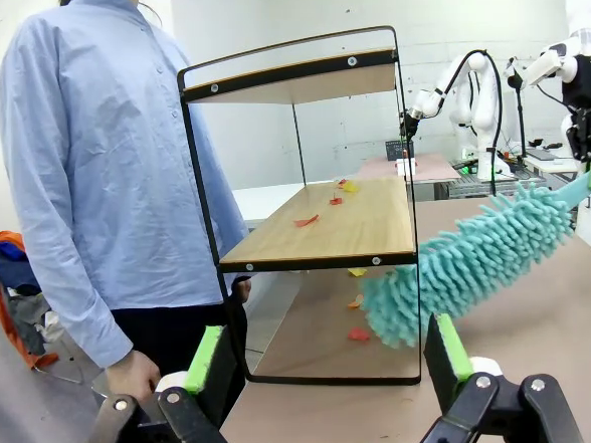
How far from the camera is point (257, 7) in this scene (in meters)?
2.943

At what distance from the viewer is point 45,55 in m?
0.383

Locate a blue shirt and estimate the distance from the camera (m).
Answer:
(109, 175), 0.480 m

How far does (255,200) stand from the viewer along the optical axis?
1.498 metres

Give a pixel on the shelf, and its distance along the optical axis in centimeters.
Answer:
(330, 236), 40.0 centimeters

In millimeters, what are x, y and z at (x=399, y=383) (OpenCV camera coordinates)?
(116, 181, 368)

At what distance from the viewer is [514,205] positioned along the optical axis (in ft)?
1.242

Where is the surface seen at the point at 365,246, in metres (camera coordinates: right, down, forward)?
(0.068, 0.025, 0.351)

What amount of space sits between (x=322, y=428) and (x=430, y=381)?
13.2 cm

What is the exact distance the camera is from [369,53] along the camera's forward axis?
27.3cm

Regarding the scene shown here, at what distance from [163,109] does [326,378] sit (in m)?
0.464

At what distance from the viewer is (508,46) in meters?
2.839

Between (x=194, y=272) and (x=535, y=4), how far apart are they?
157.21 inches

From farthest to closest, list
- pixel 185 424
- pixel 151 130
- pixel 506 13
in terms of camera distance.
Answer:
1. pixel 506 13
2. pixel 151 130
3. pixel 185 424

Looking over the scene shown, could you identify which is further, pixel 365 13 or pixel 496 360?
pixel 365 13

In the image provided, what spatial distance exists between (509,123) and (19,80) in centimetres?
302.7

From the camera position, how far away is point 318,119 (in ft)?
11.391

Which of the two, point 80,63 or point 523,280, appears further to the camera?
point 523,280

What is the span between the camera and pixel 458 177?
1794 millimetres
